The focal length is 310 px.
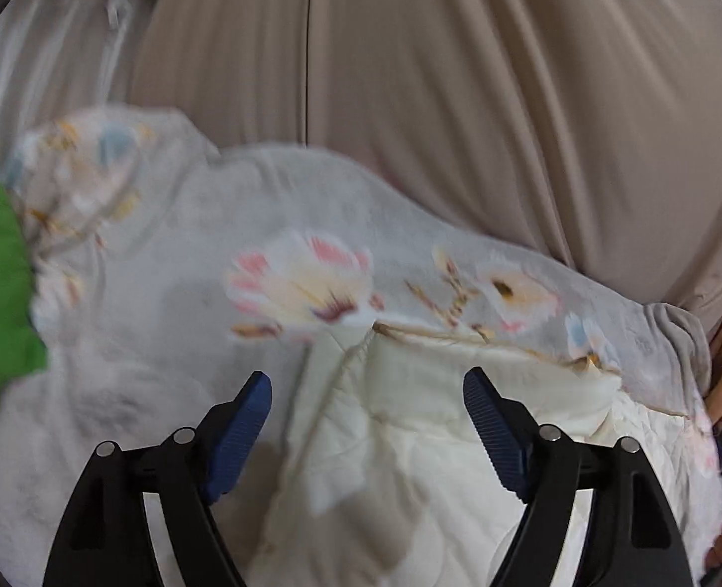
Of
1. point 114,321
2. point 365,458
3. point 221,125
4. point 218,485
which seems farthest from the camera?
point 221,125

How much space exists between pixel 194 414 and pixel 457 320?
32.2cm

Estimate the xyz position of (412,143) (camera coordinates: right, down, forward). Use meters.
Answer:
(0.084, -0.247, 0.463)

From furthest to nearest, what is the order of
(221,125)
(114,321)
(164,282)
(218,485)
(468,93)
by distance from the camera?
(221,125)
(468,93)
(164,282)
(114,321)
(218,485)

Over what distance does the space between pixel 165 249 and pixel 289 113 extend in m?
0.308

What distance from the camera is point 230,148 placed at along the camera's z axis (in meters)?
0.493

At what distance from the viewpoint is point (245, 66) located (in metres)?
0.393

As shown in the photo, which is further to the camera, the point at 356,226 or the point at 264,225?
the point at 356,226

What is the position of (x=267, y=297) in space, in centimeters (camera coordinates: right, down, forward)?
(-10.5, 0.5, 33.7)

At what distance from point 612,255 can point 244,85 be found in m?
0.808

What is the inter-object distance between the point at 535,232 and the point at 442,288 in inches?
10.73

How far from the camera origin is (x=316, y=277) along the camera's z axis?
1.230 feet

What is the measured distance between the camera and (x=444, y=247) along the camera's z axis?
50.6 cm

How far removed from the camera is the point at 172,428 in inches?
7.61

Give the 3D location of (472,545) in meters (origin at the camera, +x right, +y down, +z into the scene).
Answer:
(0.082, 0.188, 0.161)

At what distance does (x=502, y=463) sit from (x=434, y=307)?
32.3cm

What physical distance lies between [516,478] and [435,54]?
0.494m

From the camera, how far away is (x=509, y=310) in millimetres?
412

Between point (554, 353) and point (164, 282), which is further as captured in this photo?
point (554, 353)

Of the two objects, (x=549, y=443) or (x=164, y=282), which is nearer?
(x=549, y=443)

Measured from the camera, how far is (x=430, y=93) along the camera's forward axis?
1.285ft

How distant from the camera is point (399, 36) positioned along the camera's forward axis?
1.099 feet

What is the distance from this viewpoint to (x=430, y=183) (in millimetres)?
509
